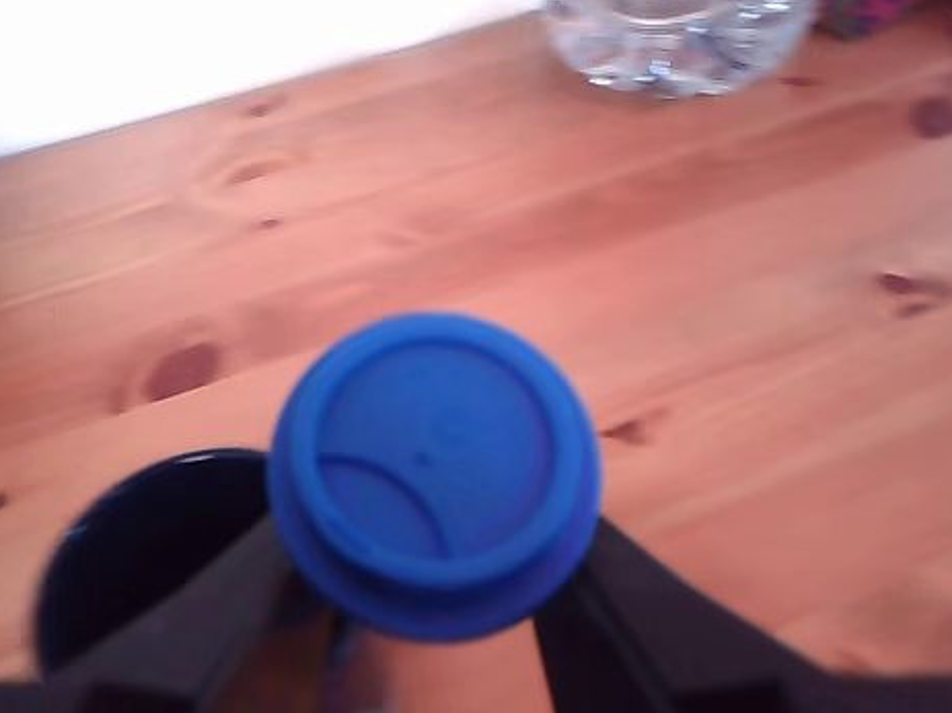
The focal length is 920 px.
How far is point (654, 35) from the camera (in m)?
0.501
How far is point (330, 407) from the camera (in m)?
0.100
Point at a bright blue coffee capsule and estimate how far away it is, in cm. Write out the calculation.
Pixel: (436, 473)
Edge pixels: (318, 360), (553, 595)
Apparent span = sqrt((553 - 318)^2 + (595 - 360)^2) = 332 px
Physical span: about 3.5 cm
Distance = focal length * physical span / apparent span = 920 * 3.5 / 332 = 9.7 cm
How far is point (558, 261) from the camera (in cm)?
43.8
